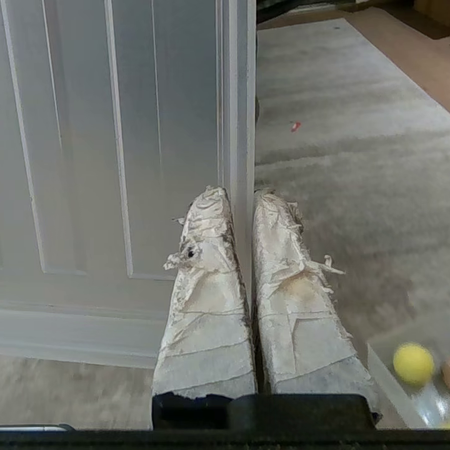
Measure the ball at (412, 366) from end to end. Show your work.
Physical size ≈ 7.2 cm
Edge pixels: (404, 383), (422, 346)
Size in the image = √((422 - 404)² + (383 - 346)²) = 41 px
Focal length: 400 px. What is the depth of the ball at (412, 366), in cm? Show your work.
Distance from the camera = focal length × physical size / size in the image = 400 × 7.2 / 41 = 70.2 cm
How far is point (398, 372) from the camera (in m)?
0.705
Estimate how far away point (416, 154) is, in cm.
120.4
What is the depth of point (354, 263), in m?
0.924
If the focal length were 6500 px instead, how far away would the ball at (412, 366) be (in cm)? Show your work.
Distance from the camera = focal length × physical size / size in the image = 6500 × 7.2 / 41 = 1141.5 cm
